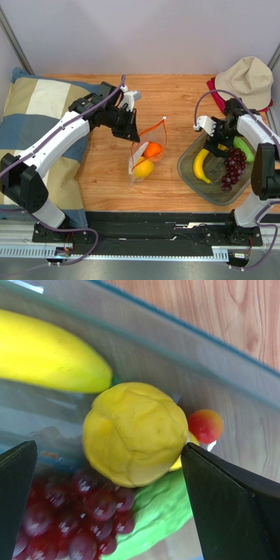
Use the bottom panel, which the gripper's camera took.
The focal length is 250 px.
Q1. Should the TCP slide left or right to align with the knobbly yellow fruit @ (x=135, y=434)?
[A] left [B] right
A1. [B] right

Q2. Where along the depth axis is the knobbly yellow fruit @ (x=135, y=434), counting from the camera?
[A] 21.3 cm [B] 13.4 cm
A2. [B] 13.4 cm

